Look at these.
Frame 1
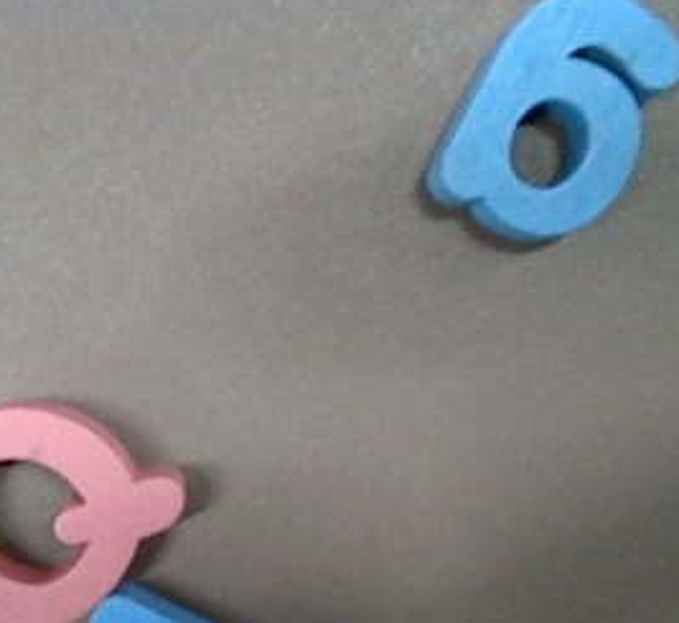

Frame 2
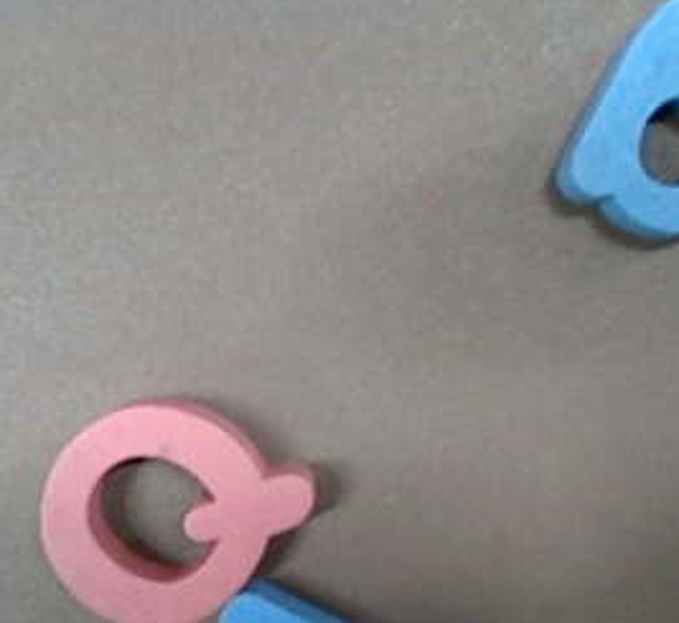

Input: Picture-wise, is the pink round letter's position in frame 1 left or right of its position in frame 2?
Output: left
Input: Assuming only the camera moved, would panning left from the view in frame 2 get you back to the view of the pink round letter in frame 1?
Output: no
